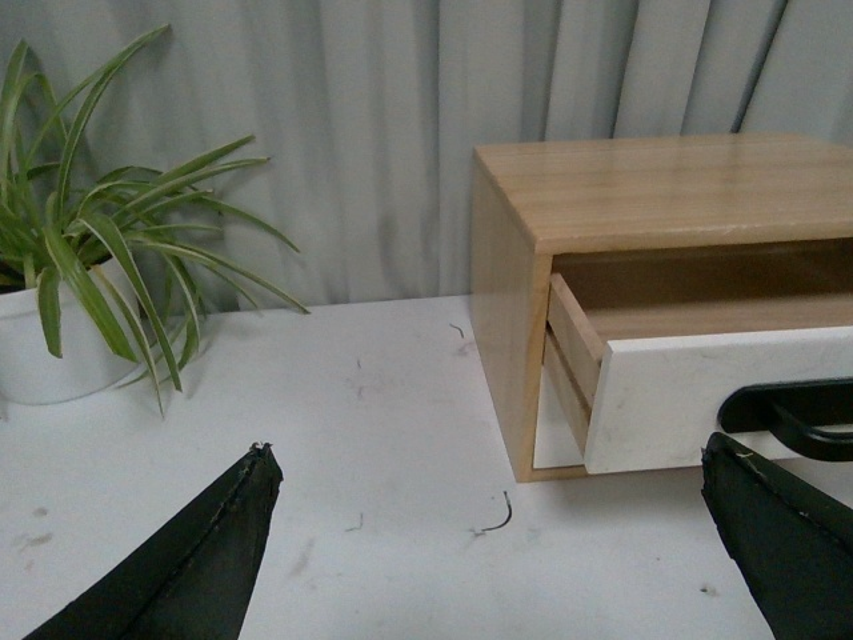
What's the forward offset of the handle near <787, 415> from the fingertips along the tool axis?
Answer: Looks like 11.5 cm.
Compute the lateral displacement of the handle near <787, 415> from the center of the fingertips.
Answer: Approximately 16.0 cm right.
